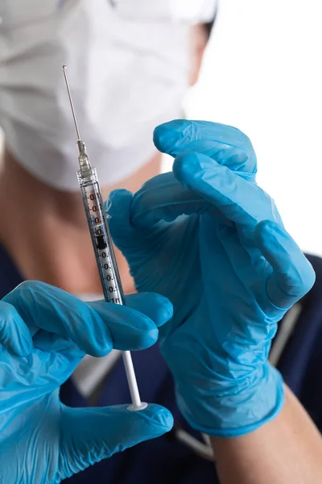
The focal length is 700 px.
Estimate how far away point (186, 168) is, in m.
0.29
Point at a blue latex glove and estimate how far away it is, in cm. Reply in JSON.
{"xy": [212, 273], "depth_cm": 34.8}
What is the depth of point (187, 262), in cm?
36.8
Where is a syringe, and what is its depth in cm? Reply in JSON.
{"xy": [101, 244], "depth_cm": 32.1}
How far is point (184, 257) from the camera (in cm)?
37.0
